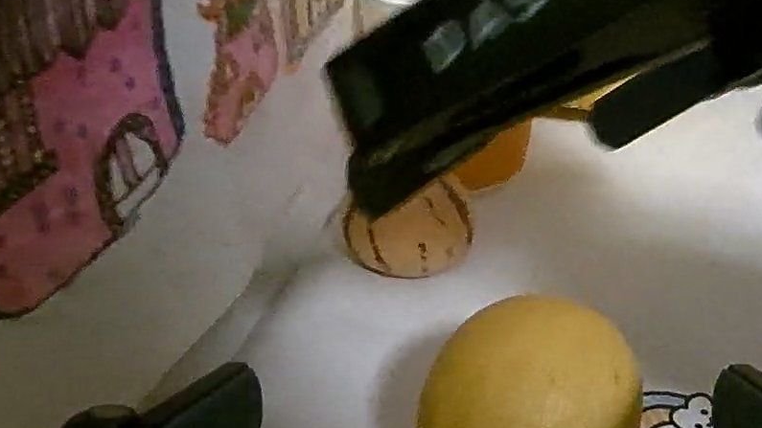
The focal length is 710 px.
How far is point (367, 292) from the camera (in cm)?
25.9
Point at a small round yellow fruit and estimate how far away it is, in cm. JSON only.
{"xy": [530, 395], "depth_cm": 15.9}
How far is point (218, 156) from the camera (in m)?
0.18
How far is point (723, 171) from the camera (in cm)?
35.4
